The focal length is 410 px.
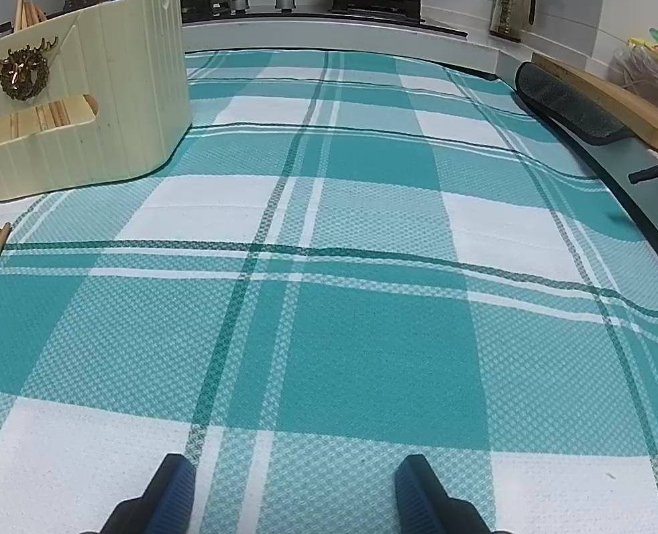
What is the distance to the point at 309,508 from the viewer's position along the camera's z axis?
10.2 centimetres

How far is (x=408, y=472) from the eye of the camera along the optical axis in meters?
0.10

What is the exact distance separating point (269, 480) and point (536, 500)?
8.7 cm

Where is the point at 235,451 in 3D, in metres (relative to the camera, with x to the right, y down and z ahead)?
(-0.028, 0.056, 0.115)

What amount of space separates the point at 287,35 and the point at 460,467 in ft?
2.13

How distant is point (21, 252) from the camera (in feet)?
0.63

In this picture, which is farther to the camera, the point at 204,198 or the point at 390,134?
the point at 390,134

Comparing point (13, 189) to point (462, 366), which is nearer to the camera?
point (462, 366)

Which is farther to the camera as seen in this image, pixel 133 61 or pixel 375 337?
pixel 133 61

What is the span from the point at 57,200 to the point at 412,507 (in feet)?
0.90

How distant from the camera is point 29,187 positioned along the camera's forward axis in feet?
0.78

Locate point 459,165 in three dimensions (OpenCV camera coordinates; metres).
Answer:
(0.094, -0.076, 0.285)

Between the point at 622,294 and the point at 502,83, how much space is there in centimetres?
48.5

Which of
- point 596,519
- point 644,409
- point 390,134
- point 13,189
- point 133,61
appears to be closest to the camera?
point 596,519

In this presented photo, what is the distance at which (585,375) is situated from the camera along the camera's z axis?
0.15 meters

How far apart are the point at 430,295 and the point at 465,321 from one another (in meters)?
0.02

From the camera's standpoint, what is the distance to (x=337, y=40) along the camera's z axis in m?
0.59

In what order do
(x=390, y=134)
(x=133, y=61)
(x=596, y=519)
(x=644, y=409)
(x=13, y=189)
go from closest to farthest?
(x=596, y=519) → (x=644, y=409) → (x=133, y=61) → (x=13, y=189) → (x=390, y=134)

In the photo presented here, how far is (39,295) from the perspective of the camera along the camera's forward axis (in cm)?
16.4

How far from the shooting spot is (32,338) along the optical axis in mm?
143

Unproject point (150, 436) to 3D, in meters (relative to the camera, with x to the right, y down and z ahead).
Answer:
(-0.058, 0.053, 0.116)

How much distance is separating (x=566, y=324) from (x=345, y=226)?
11.9cm

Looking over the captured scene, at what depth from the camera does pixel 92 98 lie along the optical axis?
210 millimetres
